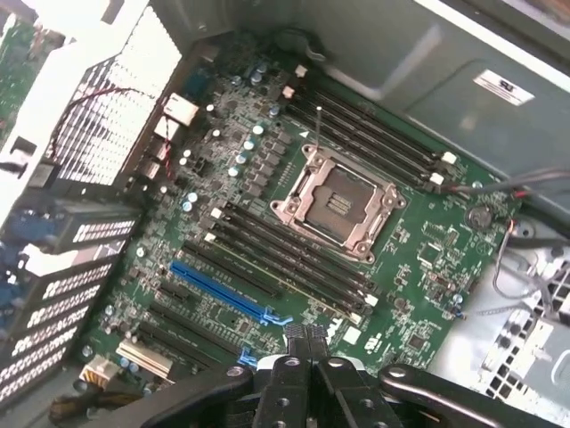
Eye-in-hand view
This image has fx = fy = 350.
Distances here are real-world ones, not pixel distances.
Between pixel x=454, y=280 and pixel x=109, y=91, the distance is 30.2 cm.
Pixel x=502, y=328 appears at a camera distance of 33.4 cm.
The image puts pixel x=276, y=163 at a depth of 29.7 cm.
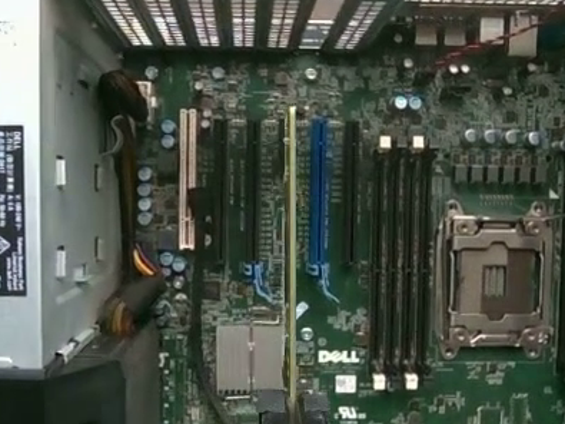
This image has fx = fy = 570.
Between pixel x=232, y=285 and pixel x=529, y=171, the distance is 20.2 cm.
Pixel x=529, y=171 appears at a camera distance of 36.3 cm.
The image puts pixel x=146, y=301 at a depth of 29.4 cm.
